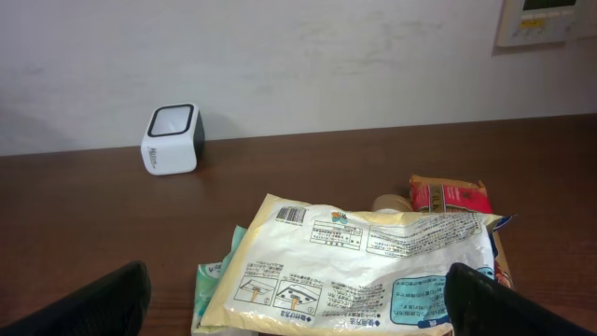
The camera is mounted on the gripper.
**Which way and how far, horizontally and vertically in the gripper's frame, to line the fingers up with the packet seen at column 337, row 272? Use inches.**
right: 1.1, down: 3.5

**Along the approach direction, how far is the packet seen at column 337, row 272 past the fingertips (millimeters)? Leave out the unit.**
95

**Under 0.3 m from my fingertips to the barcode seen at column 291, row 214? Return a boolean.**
true

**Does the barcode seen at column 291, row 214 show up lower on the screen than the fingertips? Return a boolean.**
false

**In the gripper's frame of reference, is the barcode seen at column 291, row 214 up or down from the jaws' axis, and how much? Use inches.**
down: 3.1

